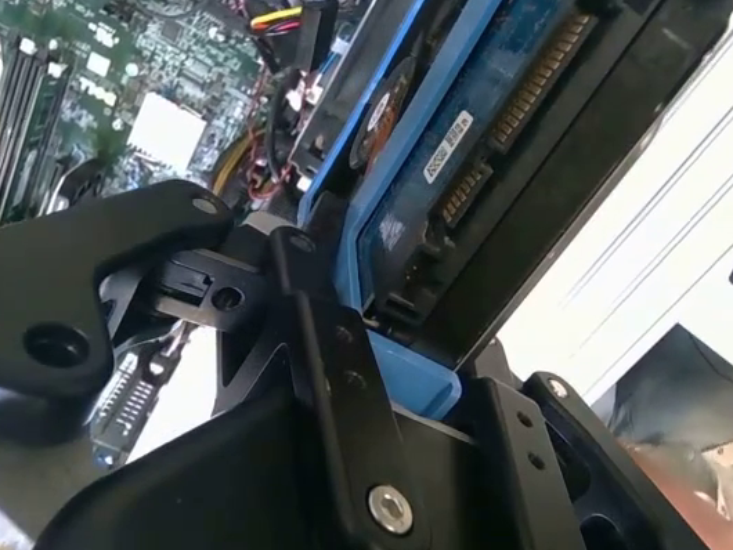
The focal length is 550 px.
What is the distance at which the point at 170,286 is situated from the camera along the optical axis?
0.101 m

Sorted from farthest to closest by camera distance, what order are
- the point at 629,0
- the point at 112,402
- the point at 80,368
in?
the point at 112,402 → the point at 629,0 → the point at 80,368

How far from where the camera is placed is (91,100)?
37.8 cm

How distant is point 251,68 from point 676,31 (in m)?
0.324

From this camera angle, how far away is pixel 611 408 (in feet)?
2.603

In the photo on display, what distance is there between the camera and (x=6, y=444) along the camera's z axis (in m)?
0.062

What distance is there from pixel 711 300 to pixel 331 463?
646mm

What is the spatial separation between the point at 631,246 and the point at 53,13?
458 millimetres

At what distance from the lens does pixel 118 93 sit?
1.231 ft

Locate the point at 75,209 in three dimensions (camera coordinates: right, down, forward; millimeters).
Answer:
(-47, -11, 87)

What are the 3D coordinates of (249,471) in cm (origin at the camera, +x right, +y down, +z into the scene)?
(-1.5, 2.5, 6.8)

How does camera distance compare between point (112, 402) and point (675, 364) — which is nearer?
point (112, 402)

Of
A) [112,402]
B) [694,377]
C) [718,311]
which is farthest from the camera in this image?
[694,377]

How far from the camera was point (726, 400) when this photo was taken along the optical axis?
0.859 metres

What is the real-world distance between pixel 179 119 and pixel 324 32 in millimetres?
224

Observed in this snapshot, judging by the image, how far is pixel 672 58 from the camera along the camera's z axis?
3.46 inches

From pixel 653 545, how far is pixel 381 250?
72 mm

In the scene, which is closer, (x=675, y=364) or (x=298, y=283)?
(x=298, y=283)

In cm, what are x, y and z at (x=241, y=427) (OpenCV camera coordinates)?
(-1.7, 2.0, 7.3)

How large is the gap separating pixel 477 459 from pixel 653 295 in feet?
1.428

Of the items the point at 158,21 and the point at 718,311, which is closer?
the point at 158,21

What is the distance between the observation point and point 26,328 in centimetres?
6.5

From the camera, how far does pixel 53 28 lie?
356mm
